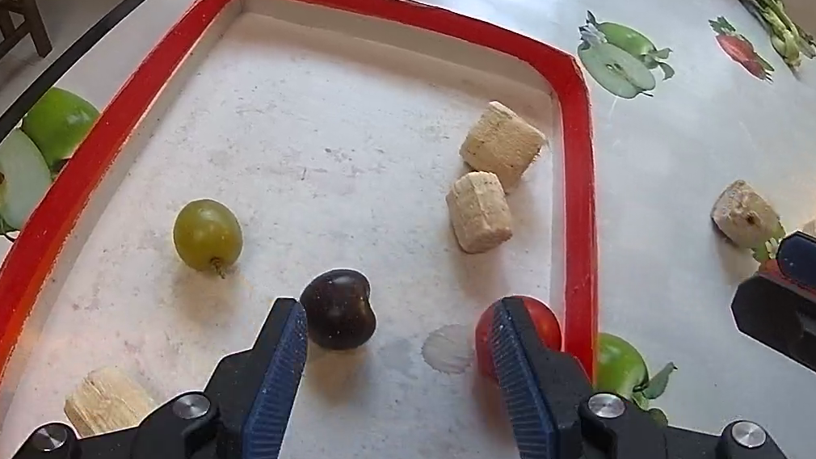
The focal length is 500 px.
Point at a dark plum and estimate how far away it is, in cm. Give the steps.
Location: (339, 308)
Edge pixels: (328, 271), (351, 349)
Size in the image = sqrt((351 - 328)^2 + (349 - 271)^2) = 81 px
Real size ≈ 2.9 cm
Depth = focal length * real size / size in the image = 500 * 2.9 / 81 = 17.9 cm
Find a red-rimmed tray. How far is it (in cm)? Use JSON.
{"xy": [572, 104], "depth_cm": 25.4}
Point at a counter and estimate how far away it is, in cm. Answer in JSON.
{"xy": [665, 153], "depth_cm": 27.3}
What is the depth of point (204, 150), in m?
0.214
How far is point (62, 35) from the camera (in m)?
1.311
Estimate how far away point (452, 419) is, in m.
0.165
